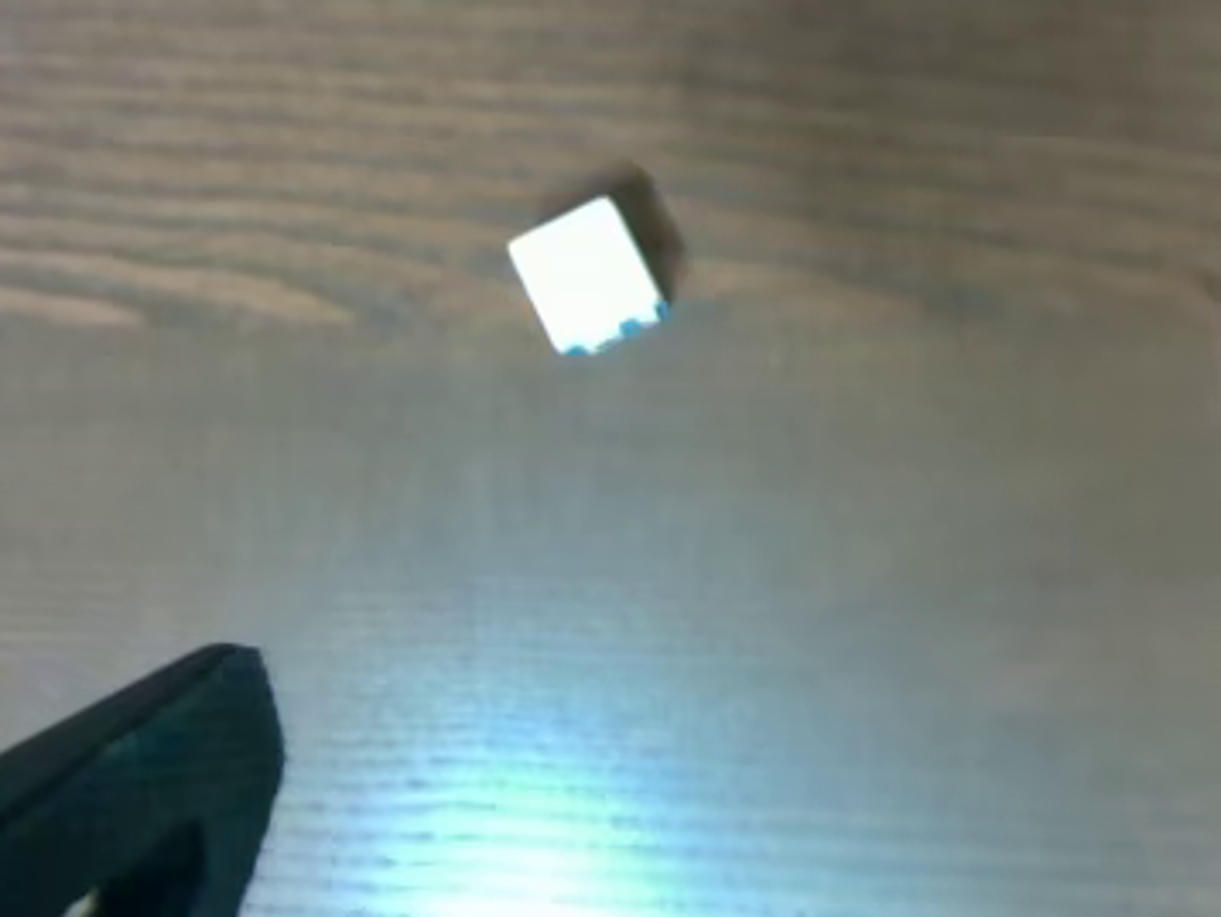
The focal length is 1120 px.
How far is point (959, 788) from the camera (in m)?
0.302
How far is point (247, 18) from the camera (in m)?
0.324
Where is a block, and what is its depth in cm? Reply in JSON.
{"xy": [576, 258], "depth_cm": 28.6}
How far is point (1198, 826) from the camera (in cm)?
30.1
